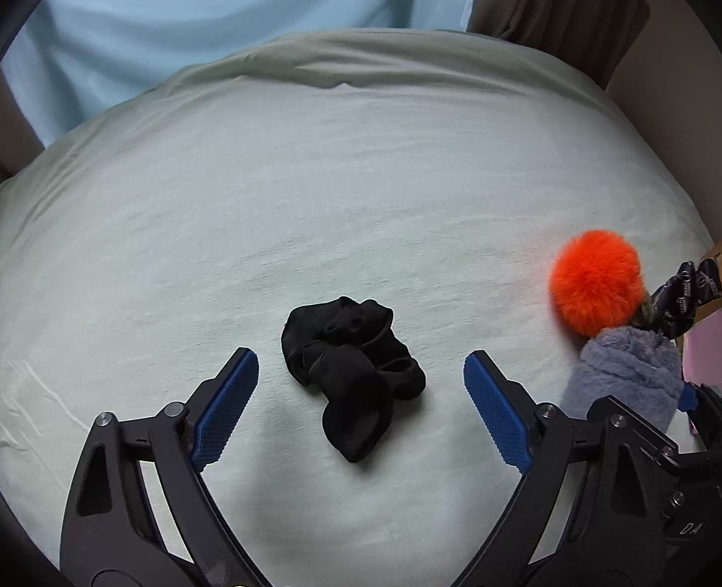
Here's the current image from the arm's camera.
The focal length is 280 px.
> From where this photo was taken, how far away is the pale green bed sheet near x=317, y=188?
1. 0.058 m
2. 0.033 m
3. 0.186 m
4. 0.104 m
3
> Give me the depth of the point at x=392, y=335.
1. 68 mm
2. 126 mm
2
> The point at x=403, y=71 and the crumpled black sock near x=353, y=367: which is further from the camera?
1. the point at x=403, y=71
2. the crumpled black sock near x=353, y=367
1
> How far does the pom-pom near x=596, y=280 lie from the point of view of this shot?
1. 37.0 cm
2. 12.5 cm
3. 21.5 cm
2
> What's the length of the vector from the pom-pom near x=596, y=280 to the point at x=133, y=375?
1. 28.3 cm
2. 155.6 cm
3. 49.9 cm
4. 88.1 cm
1
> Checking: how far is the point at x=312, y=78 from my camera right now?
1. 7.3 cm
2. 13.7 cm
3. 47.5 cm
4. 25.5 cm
4
